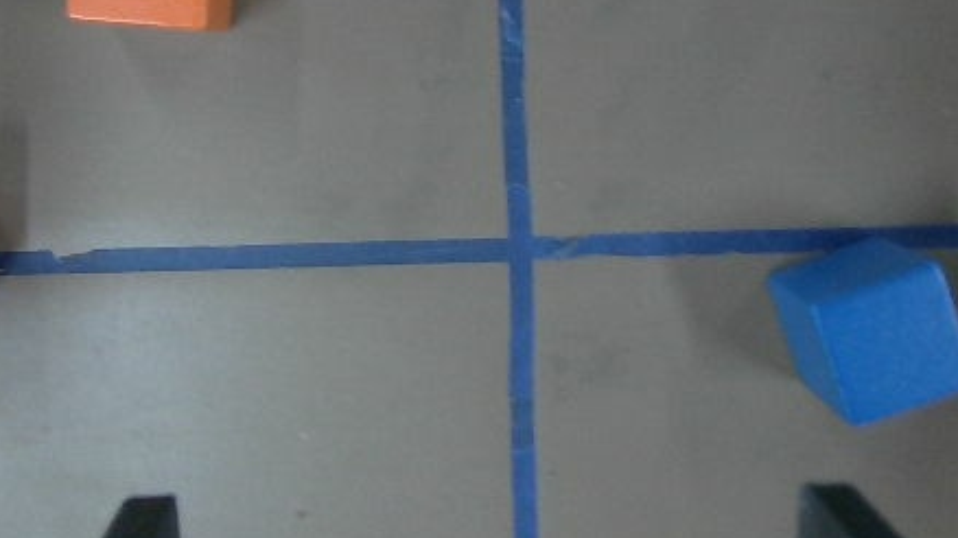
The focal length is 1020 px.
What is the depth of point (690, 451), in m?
0.421
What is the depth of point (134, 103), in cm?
40.9
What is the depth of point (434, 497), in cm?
42.4
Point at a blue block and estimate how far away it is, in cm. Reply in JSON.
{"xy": [871, 322], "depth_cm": 36.3}
